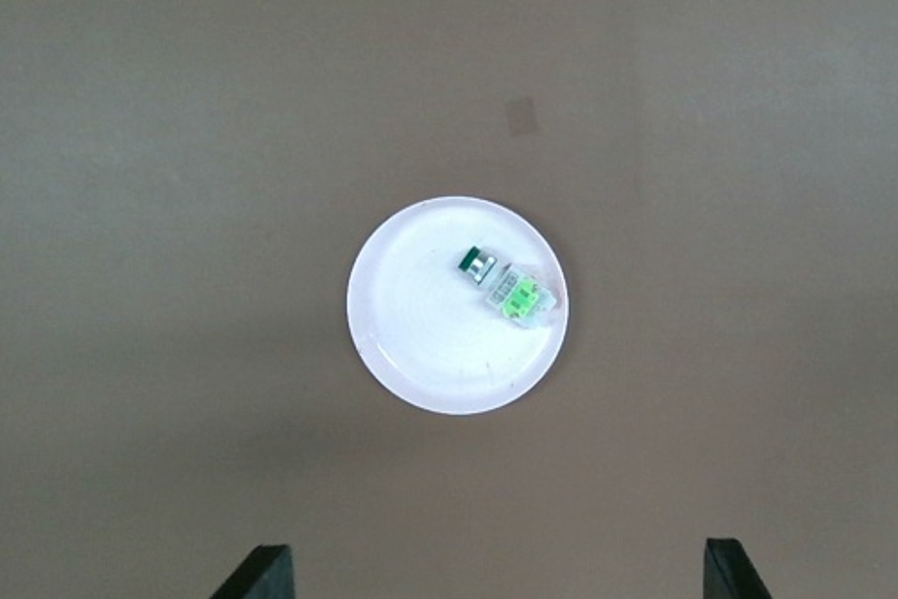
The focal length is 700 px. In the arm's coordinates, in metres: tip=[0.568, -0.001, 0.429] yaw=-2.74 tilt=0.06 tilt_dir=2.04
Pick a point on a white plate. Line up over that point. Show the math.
White plate: at (437, 347)
Where the gripper would land: (533, 295)
Error right in the picture ≈ -0.084 m
Error up in the picture ≈ -0.046 m
Picture right, in the arm's axes = (cos(yaw), sin(yaw)) = (cos(-2.74), sin(-2.74)) = (-0.920, -0.391)
Picture up, in the arm's axes = (-sin(yaw), cos(yaw)) = (0.391, -0.920)
Move = error right · picture right + error up · picture up = -0.084 · (-0.920, -0.391) + (-0.046) · (0.391, -0.920) = (0.059, 0.075) m
New position = tip + move = (0.568, -0.001) + (0.059, 0.075) = (0.627, 0.074) m
Length of the move = √(0.059² + 0.075²) = 0.095 m
Lined up already (within 0.02 m)? 0.095 ≥ 0.02, so no
